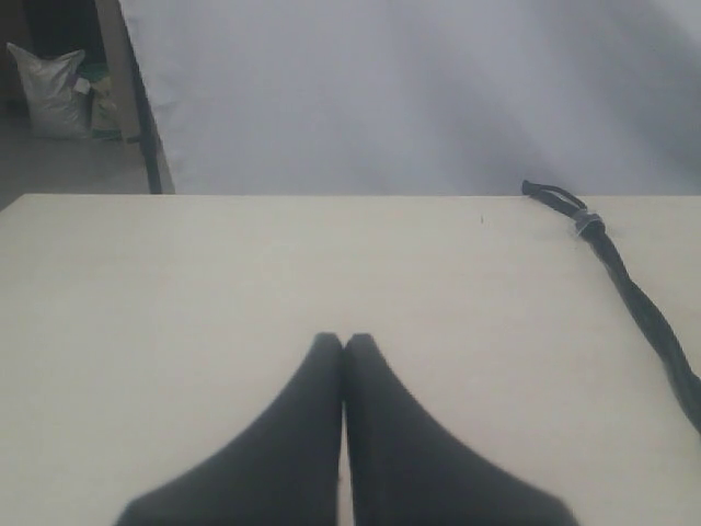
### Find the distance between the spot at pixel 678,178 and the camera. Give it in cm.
97.3 cm

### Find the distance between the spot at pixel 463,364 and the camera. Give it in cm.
41.5 cm

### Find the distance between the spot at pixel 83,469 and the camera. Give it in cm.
32.8 cm

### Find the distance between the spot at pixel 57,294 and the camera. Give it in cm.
50.0 cm

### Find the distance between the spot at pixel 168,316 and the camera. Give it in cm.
47.2 cm

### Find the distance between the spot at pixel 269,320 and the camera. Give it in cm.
46.7 cm

